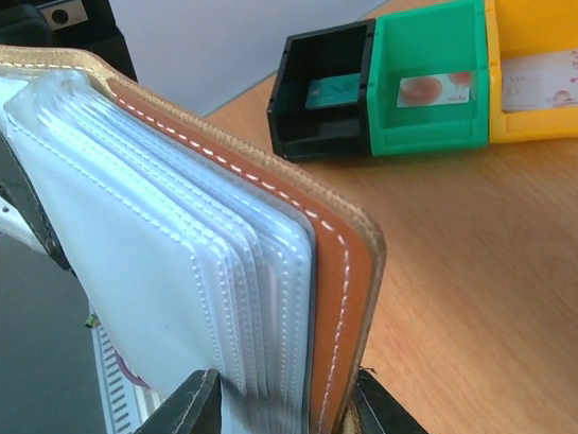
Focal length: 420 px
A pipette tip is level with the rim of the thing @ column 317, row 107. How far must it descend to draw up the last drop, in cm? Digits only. 7
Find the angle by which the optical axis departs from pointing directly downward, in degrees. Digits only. 40
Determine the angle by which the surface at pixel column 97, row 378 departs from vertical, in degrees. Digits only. 90
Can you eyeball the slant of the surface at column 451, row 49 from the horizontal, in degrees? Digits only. 80
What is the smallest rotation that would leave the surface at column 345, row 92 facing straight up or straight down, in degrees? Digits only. 2
